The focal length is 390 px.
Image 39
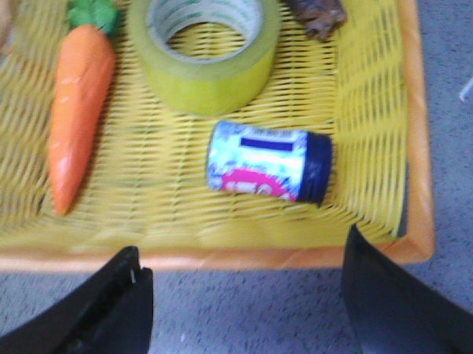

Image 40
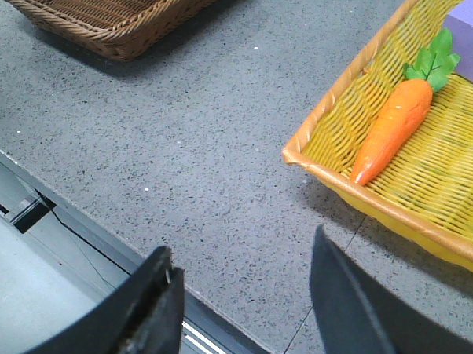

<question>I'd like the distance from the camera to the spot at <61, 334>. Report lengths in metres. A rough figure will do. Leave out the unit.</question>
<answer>0.07</answer>
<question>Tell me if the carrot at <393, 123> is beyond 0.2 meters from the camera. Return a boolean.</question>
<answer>true</answer>
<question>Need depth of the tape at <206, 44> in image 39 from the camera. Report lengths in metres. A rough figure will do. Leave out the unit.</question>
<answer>0.34</answer>
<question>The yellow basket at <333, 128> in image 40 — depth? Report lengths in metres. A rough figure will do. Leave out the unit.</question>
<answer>0.34</answer>
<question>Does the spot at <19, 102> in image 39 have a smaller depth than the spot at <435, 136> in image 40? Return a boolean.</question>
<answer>true</answer>
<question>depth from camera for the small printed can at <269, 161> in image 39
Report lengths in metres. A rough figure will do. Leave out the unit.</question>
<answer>0.24</answer>
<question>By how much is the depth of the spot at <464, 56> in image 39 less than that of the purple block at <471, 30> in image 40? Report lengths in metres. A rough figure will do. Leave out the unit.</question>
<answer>0.05</answer>
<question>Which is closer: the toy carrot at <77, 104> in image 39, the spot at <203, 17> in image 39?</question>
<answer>toy carrot at <77, 104> in image 39</answer>
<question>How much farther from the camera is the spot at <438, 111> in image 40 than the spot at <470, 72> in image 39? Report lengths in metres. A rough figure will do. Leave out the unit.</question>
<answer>0.08</answer>
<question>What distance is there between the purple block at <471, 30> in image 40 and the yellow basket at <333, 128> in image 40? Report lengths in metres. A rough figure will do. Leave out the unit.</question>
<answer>0.19</answer>
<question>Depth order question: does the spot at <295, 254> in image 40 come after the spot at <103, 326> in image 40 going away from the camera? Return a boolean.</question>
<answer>true</answer>
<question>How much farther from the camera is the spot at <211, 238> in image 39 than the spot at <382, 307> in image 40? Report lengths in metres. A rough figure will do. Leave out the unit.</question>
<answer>0.16</answer>
